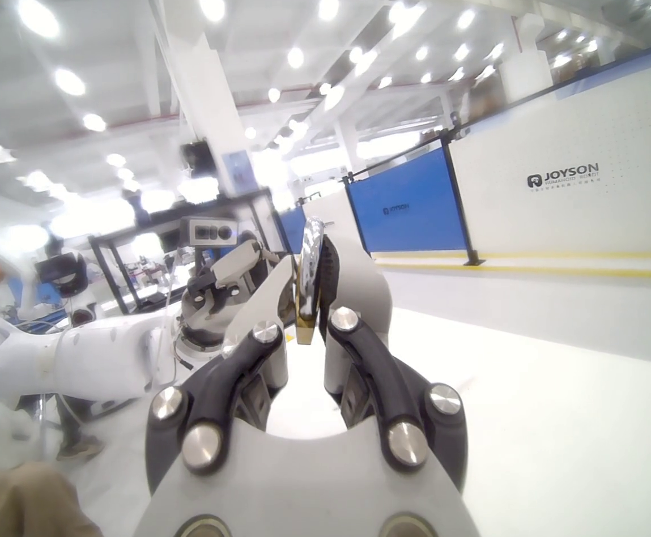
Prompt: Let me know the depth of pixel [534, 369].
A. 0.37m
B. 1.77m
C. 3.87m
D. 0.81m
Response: A

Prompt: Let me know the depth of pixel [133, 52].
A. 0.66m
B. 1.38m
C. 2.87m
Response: C

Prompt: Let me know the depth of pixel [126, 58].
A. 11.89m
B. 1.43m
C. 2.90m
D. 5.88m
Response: C

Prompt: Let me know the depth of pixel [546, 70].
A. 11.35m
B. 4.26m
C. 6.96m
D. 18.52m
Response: B

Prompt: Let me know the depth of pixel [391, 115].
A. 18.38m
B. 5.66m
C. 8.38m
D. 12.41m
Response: B

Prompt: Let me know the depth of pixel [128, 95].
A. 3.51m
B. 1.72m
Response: A

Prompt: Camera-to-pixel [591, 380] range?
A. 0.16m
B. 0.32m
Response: B

